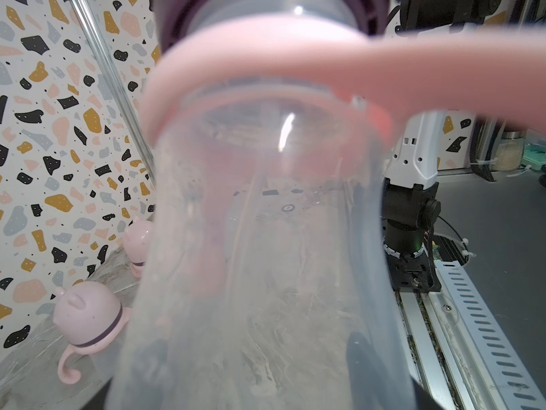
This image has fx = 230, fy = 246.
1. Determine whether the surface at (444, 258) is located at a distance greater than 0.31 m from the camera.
yep
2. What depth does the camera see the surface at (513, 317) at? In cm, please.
approximately 36.3 cm
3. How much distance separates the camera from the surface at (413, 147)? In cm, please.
approximately 36.1 cm
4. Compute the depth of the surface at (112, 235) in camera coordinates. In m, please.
approximately 0.682 m
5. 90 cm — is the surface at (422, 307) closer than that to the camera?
yep
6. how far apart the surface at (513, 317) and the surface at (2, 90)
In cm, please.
approximately 101.3 cm
